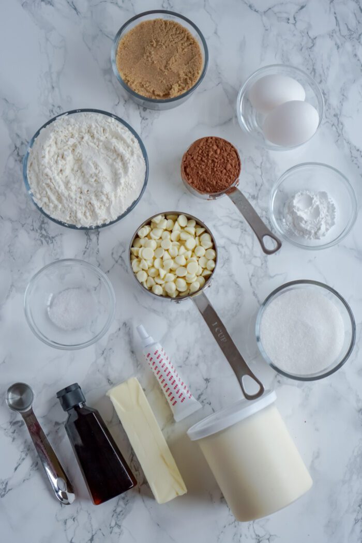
Query: Not the length, the width: how wide is the metal measuring cup with cocoa powder @ column 222, row 180?
Result: roughly 5.0 cm
Query: The stick of butter @ column 147, row 440: how wide?
Result: roughly 3.0 cm
Query: Grasp planning: width of the plastic container with white lid @ column 252, row 457?
Result: roughly 7.7 cm
Query: Quick check: width of the glass bowl of flour @ column 86, row 169?
Result: roughly 11.9 cm
Query: Longest side of the metal measuring cup with cocoa powder @ column 222, row 180 — how long?
Result: roughly 13.3 cm
Query: Can I get the width of the clear glass bowl @ column 72, row 112?
Result: roughly 12.0 cm
